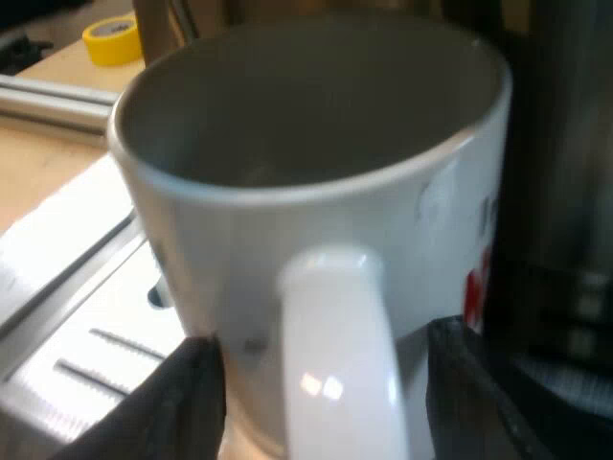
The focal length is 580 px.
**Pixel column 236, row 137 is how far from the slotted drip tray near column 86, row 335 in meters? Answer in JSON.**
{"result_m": 0.097}

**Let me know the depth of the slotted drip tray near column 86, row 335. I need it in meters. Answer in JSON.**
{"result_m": 0.214}

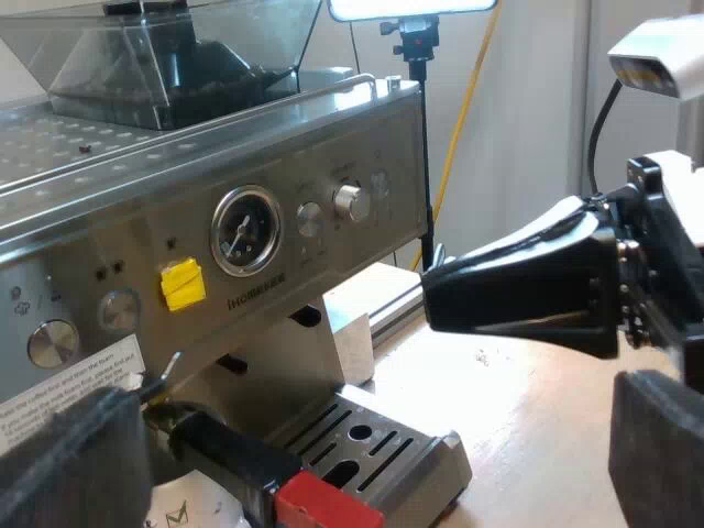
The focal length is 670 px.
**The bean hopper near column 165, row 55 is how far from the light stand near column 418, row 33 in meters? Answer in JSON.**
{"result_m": 0.674}

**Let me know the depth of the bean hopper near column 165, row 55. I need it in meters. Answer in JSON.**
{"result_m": 0.333}

